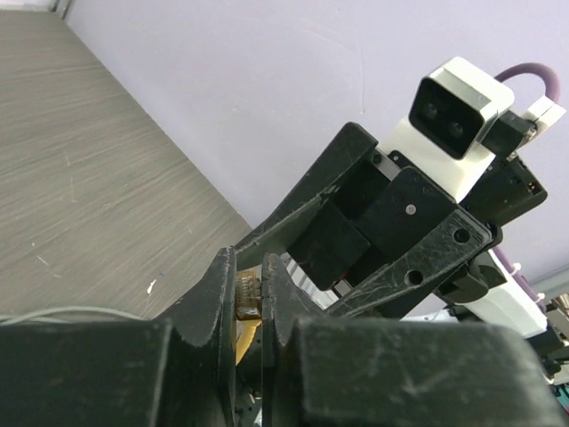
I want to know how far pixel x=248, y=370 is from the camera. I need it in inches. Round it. 22
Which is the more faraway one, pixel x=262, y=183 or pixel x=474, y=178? pixel x=262, y=183
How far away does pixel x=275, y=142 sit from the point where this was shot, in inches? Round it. 29
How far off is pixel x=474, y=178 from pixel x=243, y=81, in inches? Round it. 22
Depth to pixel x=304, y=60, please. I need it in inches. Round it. 26
